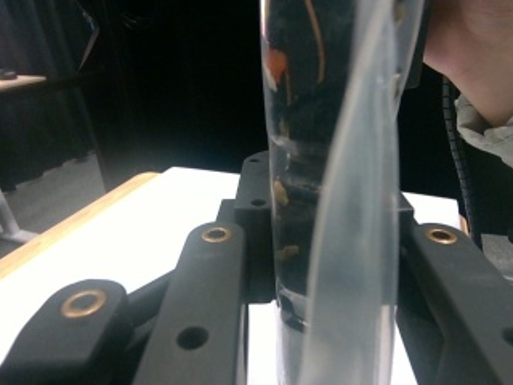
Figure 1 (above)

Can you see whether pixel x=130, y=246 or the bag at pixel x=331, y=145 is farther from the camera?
pixel x=130, y=246
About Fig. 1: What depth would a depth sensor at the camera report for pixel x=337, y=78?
approximately 6.4 centimetres
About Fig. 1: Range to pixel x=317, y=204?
approximately 7.4 centimetres
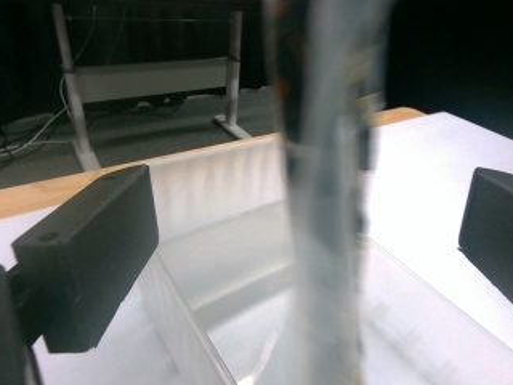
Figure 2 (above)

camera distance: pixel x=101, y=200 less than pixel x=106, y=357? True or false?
true
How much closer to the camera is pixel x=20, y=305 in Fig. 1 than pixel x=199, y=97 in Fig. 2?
195.2 centimetres
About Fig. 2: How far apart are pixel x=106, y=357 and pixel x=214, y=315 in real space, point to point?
approximately 6.7 centimetres
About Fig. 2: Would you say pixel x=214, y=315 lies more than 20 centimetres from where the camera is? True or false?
true
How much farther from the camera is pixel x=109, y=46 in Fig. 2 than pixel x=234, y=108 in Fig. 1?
45.6 centimetres
